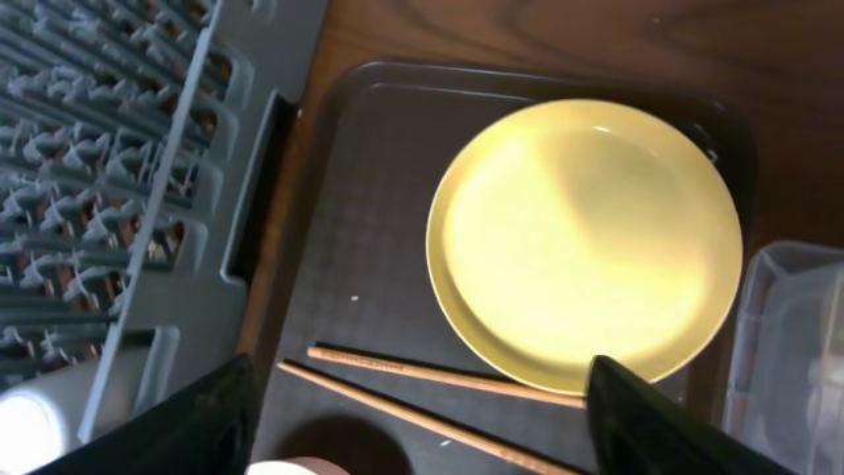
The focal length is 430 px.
Query: Find a yellow plate. Give the pixel, then the depth in inches.
Result: (588, 251), 11.0 inches
